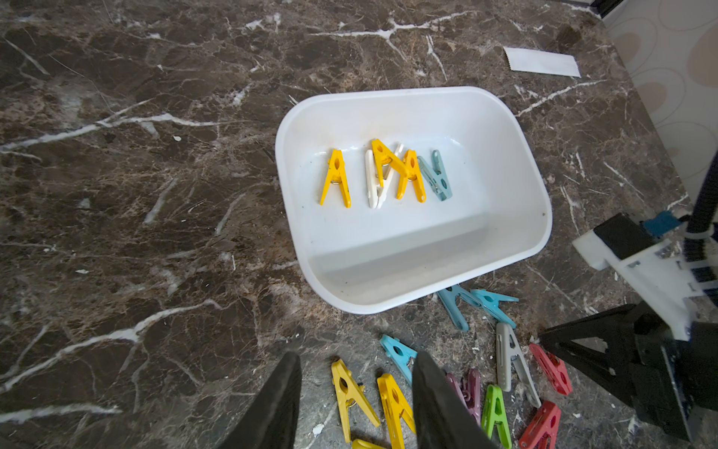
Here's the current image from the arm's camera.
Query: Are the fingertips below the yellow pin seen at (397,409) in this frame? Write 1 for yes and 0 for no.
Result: 0
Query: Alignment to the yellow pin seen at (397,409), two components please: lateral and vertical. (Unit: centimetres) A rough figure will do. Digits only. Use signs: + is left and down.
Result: (-4, 13)
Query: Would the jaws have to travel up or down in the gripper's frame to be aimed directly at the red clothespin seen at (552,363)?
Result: down
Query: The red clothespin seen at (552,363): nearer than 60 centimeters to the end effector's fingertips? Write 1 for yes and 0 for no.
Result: 1
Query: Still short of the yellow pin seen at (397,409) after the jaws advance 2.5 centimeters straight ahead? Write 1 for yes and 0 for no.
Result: 1
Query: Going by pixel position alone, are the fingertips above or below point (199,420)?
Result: above
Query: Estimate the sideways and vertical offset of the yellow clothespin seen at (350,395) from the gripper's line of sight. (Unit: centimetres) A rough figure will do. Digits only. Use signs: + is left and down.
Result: (0, 12)
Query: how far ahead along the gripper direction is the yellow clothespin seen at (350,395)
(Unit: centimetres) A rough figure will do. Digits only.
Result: 6
